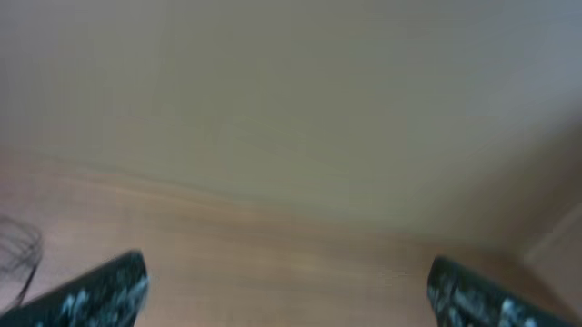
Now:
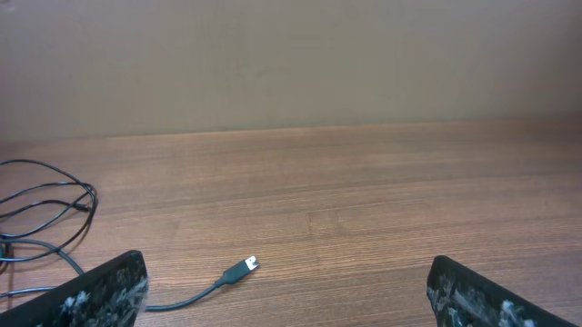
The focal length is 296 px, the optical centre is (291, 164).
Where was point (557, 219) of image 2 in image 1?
out of view
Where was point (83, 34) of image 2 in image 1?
[70, 75]
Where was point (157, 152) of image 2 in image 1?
[113, 199]
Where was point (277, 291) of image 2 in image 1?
out of view
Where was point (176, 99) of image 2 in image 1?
[145, 149]
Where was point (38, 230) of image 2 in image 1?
out of view
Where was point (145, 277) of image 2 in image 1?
on the gripper
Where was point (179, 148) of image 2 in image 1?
[135, 199]
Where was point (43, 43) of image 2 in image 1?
[25, 70]
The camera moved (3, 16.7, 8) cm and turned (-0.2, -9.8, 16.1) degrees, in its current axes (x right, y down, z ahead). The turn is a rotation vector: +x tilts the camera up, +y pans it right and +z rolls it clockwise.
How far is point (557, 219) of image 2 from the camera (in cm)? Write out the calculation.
Same point in image 1: out of view, so can't triangulate
Estimated depth ≈ 37.8 cm
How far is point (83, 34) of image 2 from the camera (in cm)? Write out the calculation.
Same point in image 1: (70, 75)
Lens distortion: small
Without the rotation = (70, 75) rotated by (0.2, 9.8, -16.1) degrees = (126, 135)
Disparity in y = 135 - 34 = 101 px
Pixels from centre = 135 - 164 = -29 px
Depth = (focal length · move down - pixels from centre · move ahead) / disparity = (296 · 16.7 - (-29) · 8) / 101 = (4943.2 - (-232)) / 101 = 5175.2 / 101 = 51.2 cm
